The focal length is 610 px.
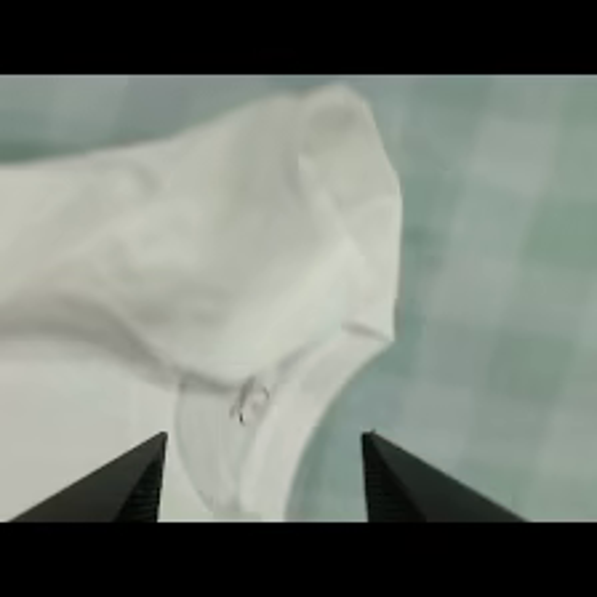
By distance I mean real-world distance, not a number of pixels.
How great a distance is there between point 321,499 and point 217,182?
0.19 m

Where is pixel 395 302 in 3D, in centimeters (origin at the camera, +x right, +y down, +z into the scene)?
(7.5, -1.6, 33.6)

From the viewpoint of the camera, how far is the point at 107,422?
1.154ft

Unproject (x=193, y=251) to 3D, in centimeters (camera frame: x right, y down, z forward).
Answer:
(-3.6, -4.4, 33.3)

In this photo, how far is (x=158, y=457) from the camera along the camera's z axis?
178 mm

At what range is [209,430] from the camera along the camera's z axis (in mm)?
350

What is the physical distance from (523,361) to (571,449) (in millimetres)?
54

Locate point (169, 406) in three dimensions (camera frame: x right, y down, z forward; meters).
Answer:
(-0.052, 0.043, 0.352)

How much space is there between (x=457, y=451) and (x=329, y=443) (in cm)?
7.0

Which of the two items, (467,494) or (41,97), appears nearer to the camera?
(467,494)

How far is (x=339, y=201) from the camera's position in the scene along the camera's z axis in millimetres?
326

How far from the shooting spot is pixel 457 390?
334 millimetres

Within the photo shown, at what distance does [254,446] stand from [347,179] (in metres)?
0.16

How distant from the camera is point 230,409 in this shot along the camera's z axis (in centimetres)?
34.7

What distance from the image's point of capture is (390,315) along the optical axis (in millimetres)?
337

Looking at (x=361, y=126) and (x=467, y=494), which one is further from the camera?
(x=361, y=126)

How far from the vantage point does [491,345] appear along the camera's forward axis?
0.33 m

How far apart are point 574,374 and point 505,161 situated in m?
0.12

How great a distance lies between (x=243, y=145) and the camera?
1.094ft

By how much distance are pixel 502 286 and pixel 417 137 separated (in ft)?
0.30
